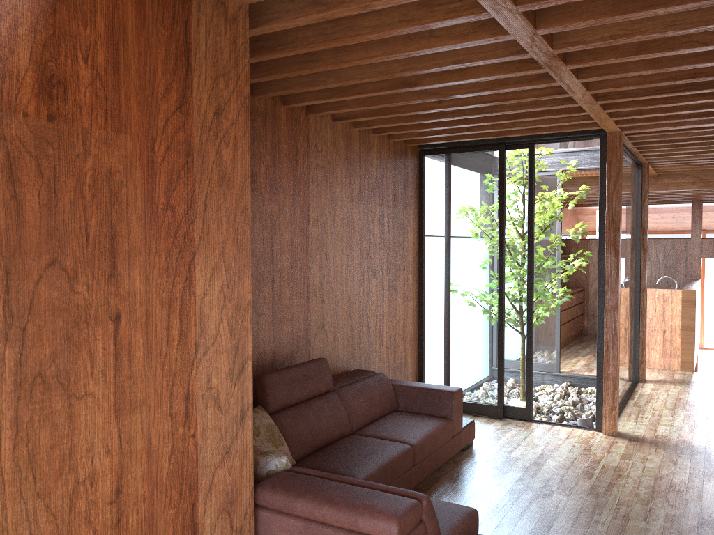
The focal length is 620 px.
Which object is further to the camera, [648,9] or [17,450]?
[648,9]

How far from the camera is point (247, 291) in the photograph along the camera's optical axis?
2.20m

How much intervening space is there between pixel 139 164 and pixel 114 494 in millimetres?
934

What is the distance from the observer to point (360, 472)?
10.2 ft

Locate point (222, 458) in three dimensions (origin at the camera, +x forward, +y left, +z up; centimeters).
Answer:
(210, 49, -64)

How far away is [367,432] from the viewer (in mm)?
3772

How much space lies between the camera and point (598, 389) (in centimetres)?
479

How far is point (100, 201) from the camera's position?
167 cm

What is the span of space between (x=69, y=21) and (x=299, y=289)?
8.11 feet

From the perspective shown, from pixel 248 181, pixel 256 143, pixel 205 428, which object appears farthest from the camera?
pixel 256 143

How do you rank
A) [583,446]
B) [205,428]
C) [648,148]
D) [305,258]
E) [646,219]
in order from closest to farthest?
[205,428]
[305,258]
[583,446]
[648,148]
[646,219]

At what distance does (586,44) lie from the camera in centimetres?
260

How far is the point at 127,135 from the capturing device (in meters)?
1.74

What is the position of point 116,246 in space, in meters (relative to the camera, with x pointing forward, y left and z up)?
(1.72, 0.69, 0.07)

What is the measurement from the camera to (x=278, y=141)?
369cm

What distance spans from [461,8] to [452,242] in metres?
3.15

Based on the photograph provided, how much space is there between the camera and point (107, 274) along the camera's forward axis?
1690 millimetres

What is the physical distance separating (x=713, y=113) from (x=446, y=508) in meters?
3.16

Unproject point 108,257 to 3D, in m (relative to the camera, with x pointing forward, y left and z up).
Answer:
(1.69, 0.71, 0.04)

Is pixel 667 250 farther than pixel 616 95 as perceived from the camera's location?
Yes

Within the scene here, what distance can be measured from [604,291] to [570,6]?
285cm

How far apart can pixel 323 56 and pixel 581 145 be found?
462cm

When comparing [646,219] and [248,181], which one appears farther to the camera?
[646,219]
